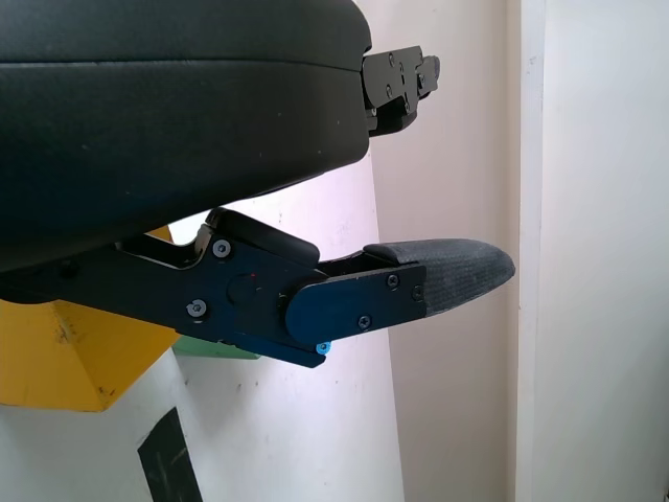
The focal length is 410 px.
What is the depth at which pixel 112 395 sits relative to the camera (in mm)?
113

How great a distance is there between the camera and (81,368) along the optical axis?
0.11 metres

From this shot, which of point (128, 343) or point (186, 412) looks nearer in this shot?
point (128, 343)

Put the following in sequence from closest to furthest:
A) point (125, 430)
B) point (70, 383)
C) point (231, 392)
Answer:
point (70, 383), point (125, 430), point (231, 392)

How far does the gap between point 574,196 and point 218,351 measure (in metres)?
0.49

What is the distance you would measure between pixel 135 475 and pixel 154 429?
2.0 centimetres

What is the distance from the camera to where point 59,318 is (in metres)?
0.10

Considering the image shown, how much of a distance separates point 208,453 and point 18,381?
142 millimetres

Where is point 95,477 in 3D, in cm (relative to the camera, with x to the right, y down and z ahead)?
(-9.3, 8.9, 15.8)

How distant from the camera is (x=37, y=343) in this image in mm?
107

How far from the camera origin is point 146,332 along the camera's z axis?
0.13 metres

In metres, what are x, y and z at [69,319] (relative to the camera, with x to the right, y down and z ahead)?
(-0.067, 0.018, 0.103)

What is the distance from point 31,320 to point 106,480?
9.6 centimetres

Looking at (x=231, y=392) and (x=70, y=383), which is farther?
(x=231, y=392)

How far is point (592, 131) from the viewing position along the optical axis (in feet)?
1.60

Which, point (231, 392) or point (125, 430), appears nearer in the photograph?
point (125, 430)

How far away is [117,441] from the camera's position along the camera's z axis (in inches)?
6.70

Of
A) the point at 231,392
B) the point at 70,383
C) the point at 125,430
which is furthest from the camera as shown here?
the point at 231,392

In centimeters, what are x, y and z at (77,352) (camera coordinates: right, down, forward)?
(-6.6, 2.7, 10.5)

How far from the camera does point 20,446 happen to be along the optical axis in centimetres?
13.1

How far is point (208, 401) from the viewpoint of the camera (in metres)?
0.23

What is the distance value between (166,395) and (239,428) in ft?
0.26
